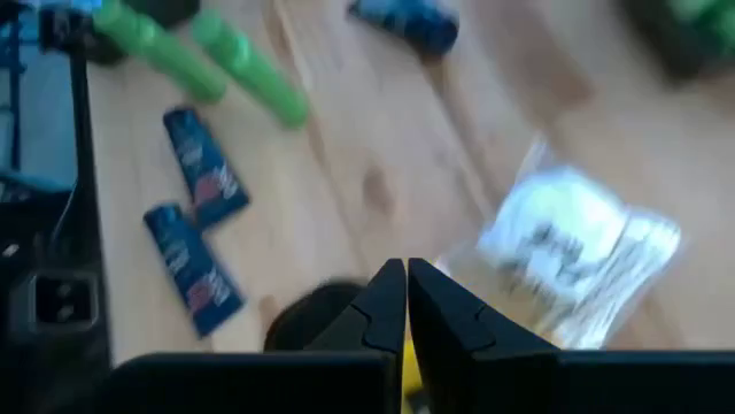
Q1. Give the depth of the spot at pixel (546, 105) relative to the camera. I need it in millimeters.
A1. about 237 millimeters

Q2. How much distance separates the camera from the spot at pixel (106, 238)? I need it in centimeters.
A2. about 32.9 centimeters

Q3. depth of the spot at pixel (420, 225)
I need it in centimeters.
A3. about 24.3 centimeters

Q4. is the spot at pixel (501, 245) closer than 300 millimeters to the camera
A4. yes

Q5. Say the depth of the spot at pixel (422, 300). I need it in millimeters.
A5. about 84 millimeters

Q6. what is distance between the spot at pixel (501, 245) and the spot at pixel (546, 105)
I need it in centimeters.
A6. about 10.0 centimeters

